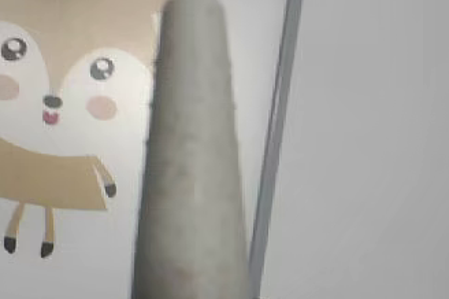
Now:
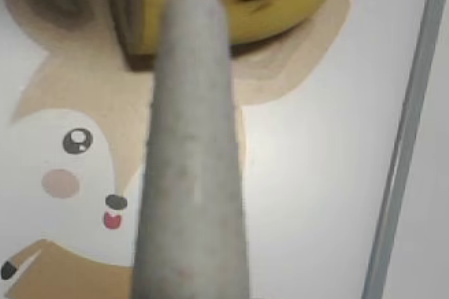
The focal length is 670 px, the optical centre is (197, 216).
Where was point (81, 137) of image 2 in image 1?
[17, 46]
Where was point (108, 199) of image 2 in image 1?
[46, 99]
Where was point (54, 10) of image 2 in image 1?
out of view
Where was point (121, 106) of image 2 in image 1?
[49, 17]
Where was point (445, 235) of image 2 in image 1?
[326, 115]
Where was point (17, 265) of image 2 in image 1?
out of view
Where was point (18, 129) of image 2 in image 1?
out of view
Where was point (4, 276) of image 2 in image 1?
out of view
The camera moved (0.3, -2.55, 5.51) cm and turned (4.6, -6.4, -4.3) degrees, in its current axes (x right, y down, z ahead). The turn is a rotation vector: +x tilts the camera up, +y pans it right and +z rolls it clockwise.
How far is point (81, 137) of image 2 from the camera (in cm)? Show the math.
Same point in image 1: (17, 46)
Lens distortion: small
Corrected for the turn = (17, 46) rotated by (-4.6, 6.4, 4.3) degrees = (108, 96)
Shift in y = 96 - 137 = -41 px
Pixels from centre = 96 - 216 = -120 px
Depth = (focal length * move down - pixels from centre * move ahead) / shift = (670 * (-2.55) - (-120) * 5.51) / (-41) = (-1708.5 - (-661.2)) / (-41) = -1047.3 / (-41) = 25.5 cm
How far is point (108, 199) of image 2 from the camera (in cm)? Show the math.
Same point in image 1: (46, 99)
Lens distortion: small
Corrected for the turn = (46, 99) rotated by (-4.6, 6.4, 4.3) degrees = (131, 147)
Shift in y = 147 - 199 = -52 px
Pixels from centre = 147 - 216 = -69 px
Depth = (focal length * move down - pixels from centre * move ahead) / shift = (670 * (-2.55) - (-69) * 5.51) / (-52) = (-1708.5 - (-380.19)) / (-52) = -1328.31 / (-52) = 25.5 cm
